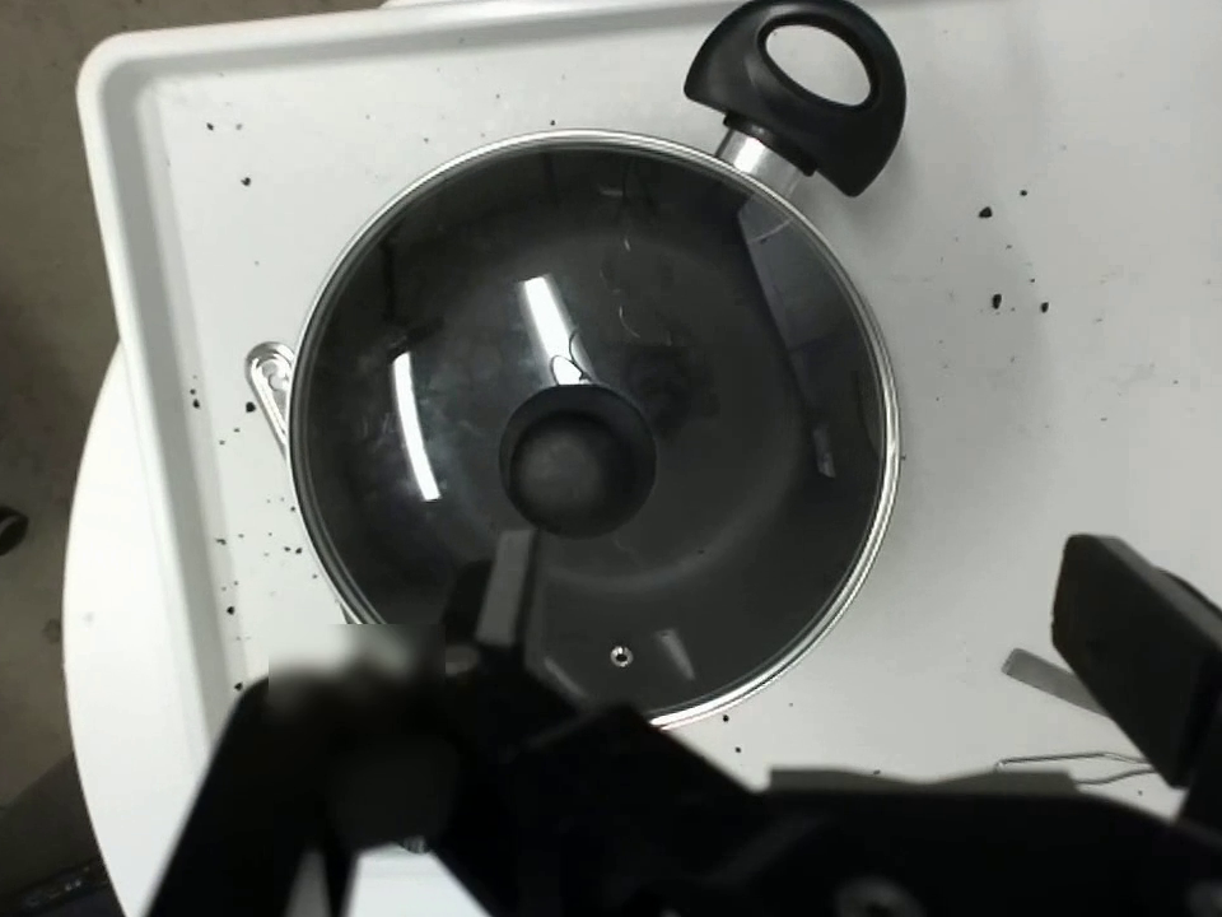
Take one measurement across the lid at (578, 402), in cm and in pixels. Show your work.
Physical size: about 25.5 cm
Endpoints: (318, 305), (882, 517)
Size in the image = sqrt((882 - 318)^2 + (517 - 305)^2) = 603 px
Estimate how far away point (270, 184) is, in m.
0.47
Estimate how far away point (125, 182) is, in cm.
46.7
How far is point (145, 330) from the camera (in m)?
0.49
